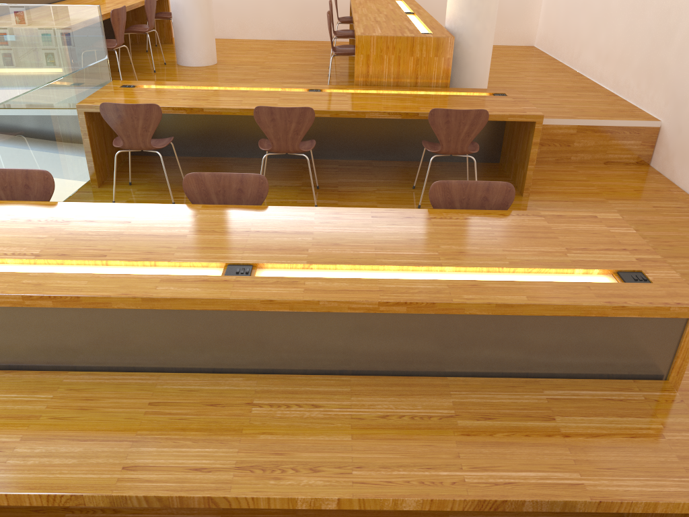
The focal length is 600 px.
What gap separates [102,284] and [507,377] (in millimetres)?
1440

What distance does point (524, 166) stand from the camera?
4.34 metres

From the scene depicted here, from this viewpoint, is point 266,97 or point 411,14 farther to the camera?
point 411,14

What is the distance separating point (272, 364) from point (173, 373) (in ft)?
1.14

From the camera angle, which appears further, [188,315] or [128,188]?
[128,188]

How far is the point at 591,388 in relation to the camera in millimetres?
2080

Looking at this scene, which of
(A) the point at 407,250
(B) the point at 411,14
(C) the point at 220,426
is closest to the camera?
(C) the point at 220,426

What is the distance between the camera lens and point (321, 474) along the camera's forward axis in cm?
172

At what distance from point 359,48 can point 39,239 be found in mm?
3077

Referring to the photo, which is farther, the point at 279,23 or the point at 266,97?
the point at 279,23

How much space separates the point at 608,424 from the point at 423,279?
0.76 meters

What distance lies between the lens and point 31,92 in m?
3.65

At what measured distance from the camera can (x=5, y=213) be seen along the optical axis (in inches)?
97.9

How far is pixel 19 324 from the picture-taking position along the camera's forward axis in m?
2.02

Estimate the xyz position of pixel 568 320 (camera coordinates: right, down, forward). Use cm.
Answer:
(76, 21, 202)

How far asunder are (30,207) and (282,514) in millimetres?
1649

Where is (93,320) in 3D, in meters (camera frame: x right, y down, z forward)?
(-0.84, 0.21, 2.01)

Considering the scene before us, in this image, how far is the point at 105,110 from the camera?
376 centimetres

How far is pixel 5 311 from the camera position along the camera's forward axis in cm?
199

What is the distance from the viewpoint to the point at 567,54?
22.8ft

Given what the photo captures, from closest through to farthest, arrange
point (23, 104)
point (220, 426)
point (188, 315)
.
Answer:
point (220, 426) → point (188, 315) → point (23, 104)

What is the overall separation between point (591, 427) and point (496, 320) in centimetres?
44

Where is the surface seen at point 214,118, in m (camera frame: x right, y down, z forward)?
(-1.04, -1.13, 4.81)
